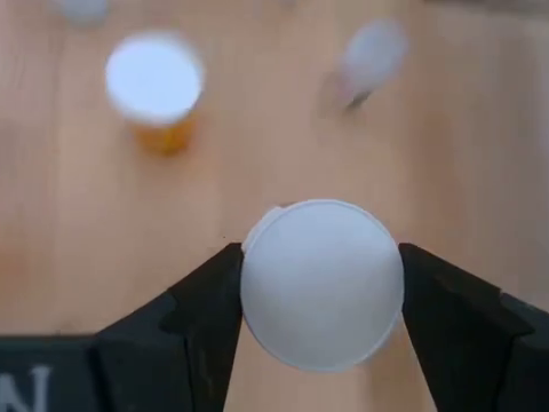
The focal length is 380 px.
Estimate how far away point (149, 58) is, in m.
0.178
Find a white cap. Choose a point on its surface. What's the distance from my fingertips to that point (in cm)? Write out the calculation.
Where the fingertips would meet: at (314, 272), depth: about 10.9 cm
White cap: at (321, 286), depth: about 9.7 cm
Ahead = object depth - fingertip depth = 9.7 - 10.9 = -1.2 cm
Right of the fingertips: about 0.1 cm
Down from the fingertips: about 0.2 cm
Straight-line distance = sqrt(ahead^2 + right^2 + down^2) = sqrt((-1.2)^2 + 0.1^2 + 0.2^2) = 1.2 cm
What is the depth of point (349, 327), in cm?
9.7
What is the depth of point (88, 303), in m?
0.213
